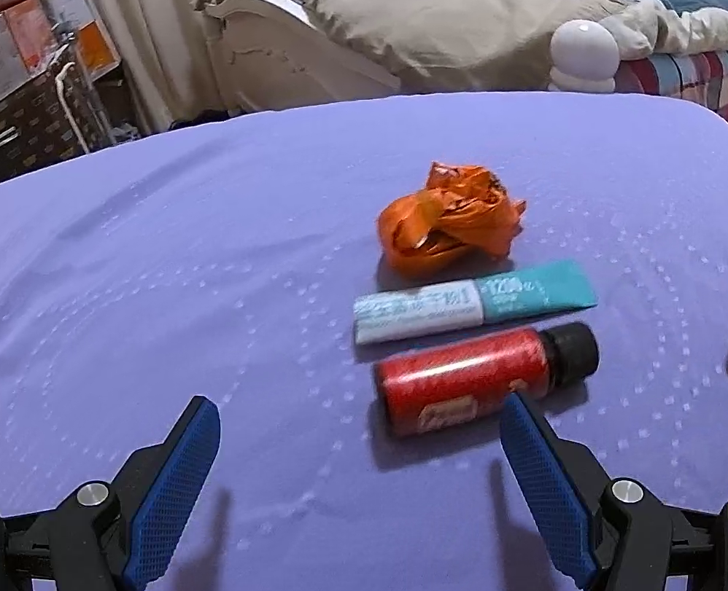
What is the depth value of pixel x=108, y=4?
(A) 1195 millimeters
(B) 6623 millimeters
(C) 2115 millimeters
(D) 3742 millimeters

(A)

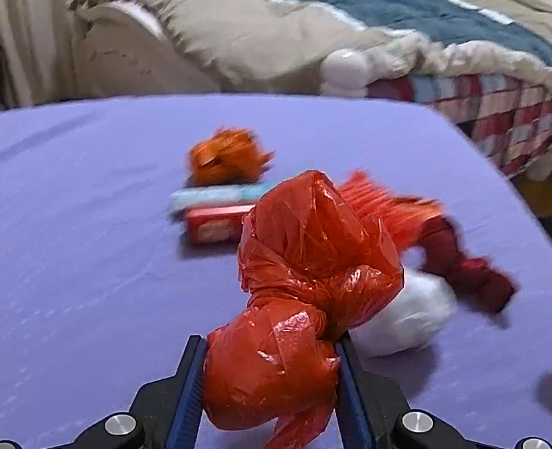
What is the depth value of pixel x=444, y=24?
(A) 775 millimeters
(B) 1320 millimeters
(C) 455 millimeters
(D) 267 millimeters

(A)

